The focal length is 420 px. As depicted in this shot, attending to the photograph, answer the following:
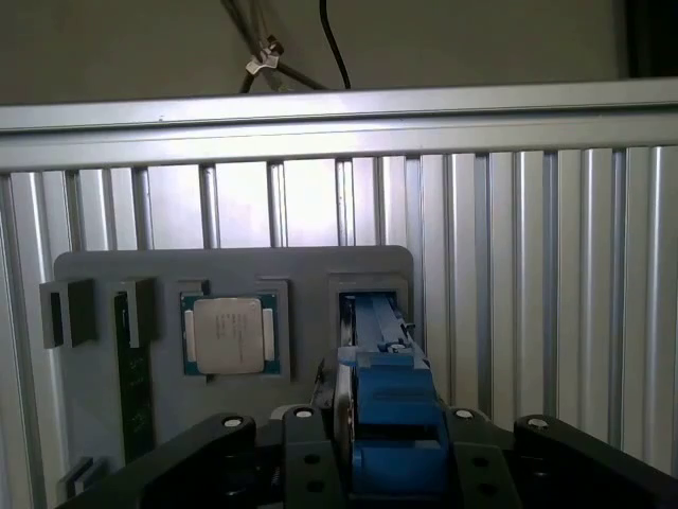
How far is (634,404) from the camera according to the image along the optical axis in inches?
9.87

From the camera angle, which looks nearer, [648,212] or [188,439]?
[188,439]

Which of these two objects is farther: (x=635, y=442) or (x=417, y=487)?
(x=635, y=442)

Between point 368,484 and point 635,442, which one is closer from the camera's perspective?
point 368,484

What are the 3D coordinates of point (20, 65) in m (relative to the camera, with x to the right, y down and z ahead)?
(-0.781, -0.467, 1.002)

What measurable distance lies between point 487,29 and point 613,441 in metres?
1.00

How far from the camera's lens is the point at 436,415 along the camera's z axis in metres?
0.09

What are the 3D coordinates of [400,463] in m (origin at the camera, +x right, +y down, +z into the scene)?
(0.013, 0.044, 0.087)

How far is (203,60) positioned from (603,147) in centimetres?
98.4

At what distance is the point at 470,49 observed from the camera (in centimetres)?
98.6

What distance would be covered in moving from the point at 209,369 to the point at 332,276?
0.09 metres

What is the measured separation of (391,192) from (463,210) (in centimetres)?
4.3

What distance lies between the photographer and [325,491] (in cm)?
7.0

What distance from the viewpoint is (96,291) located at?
0.23 m

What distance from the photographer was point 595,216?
0.24m

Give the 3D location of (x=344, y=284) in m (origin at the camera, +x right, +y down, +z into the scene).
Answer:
(0.002, 0.015, 0.222)

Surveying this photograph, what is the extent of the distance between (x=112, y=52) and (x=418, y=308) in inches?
43.10

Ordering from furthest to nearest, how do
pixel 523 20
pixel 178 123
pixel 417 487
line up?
pixel 523 20 > pixel 178 123 > pixel 417 487

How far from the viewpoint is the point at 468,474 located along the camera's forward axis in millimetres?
75

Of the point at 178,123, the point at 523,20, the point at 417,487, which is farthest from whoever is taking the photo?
the point at 523,20

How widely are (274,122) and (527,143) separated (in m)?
0.15

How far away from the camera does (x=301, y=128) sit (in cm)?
23.8

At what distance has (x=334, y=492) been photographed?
70 mm
